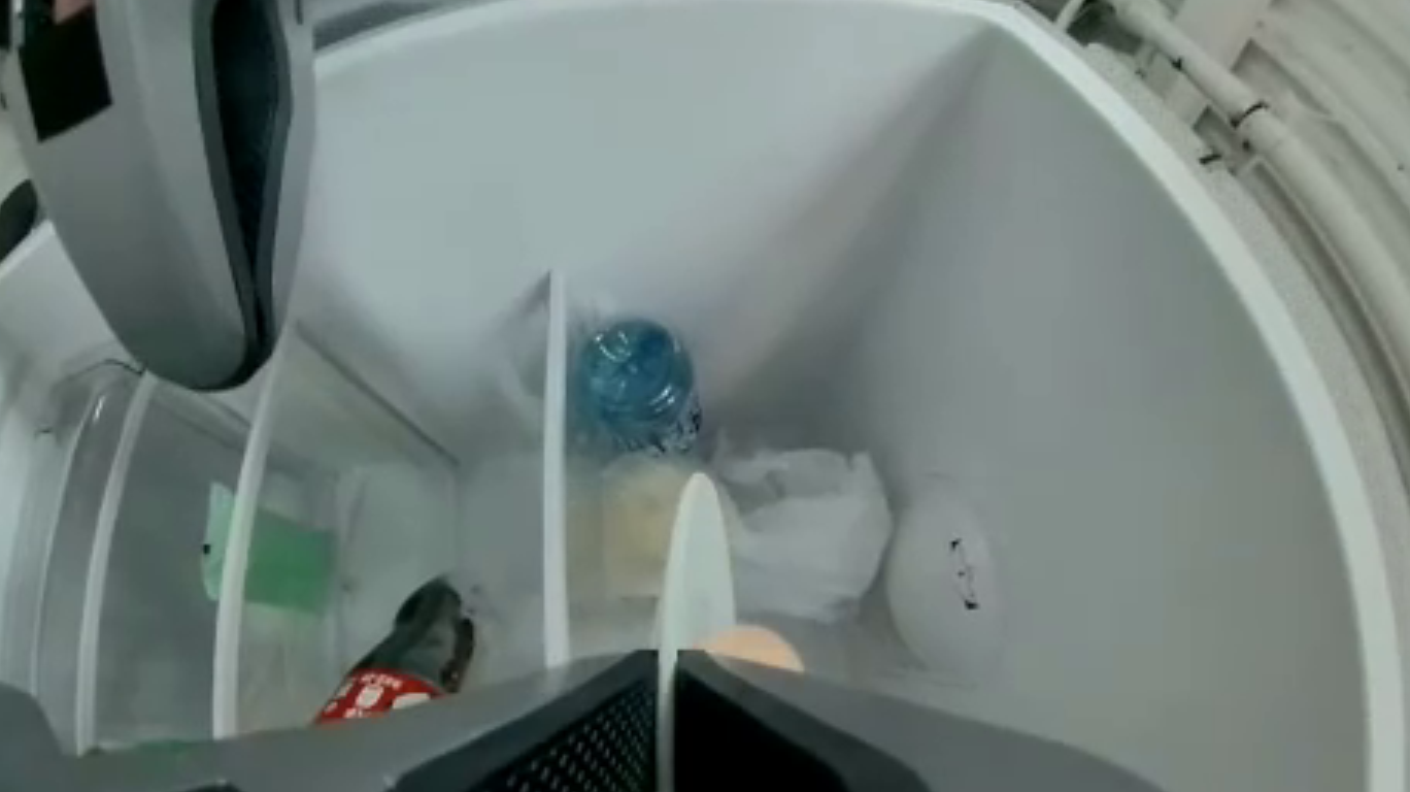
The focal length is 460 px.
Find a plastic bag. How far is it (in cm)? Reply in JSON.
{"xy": [808, 515], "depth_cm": 28.1}
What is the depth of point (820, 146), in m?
0.210
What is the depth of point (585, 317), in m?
0.311
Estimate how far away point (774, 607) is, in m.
0.287
